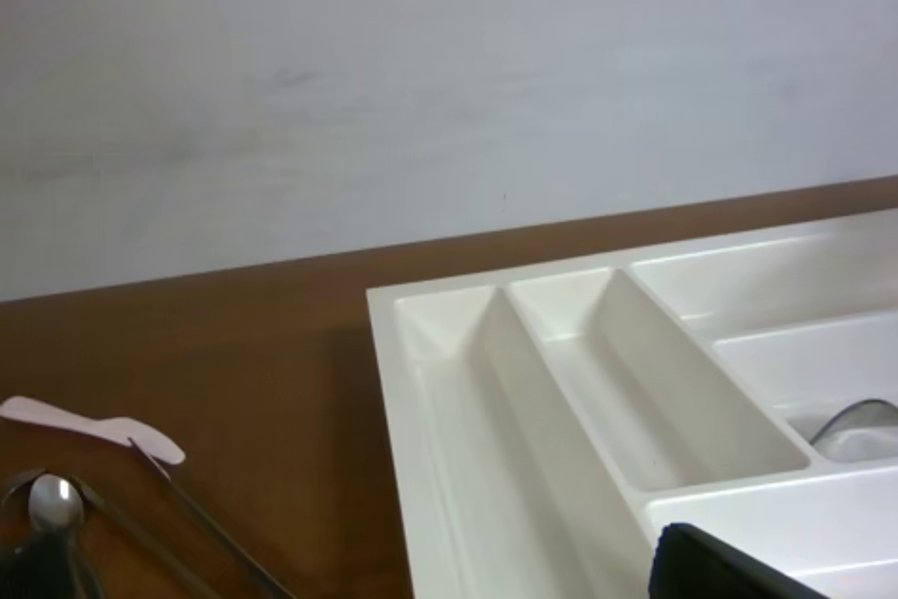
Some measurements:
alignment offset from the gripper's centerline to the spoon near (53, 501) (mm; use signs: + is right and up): (-175, -158)
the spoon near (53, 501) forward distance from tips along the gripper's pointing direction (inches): 8
